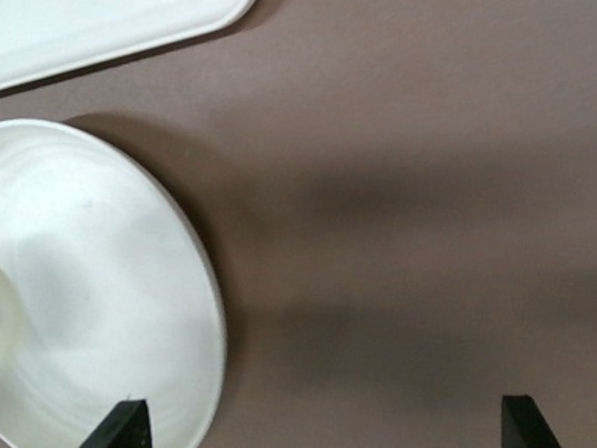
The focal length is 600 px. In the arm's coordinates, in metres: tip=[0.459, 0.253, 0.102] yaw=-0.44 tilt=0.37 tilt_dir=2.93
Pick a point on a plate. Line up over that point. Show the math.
Plate: pixel (105, 260)
Where the gripper would land: (422, 286)
Error right in the image ≈ -0.170 m
Error up in the image ≈ -0.005 m (measured parallel to the ground, though from here the point appears above the landing spot)
Image right, in the arm's axes = (cos(yaw), sin(yaw)) = (cos(-0.44), sin(-0.44)) = (0.905, -0.426)
Image up, in the arm's axes = (-sin(yaw), cos(yaw)) = (0.426, 0.905)
Move = error right × image right + error up × image up = -0.170 × (0.905, -0.426) + (-0.005) × (0.426, 0.905) = (-0.156, 0.068) m
Goal = tip + move = (0.459, 0.253) + (-0.156, 0.068) = (0.303, 0.321) m
Distance to move = √((-0.156)² + 0.068²) = 0.170 m
Already lined up (within 0.02 m)? 0.170 ≥ 0.02, so no
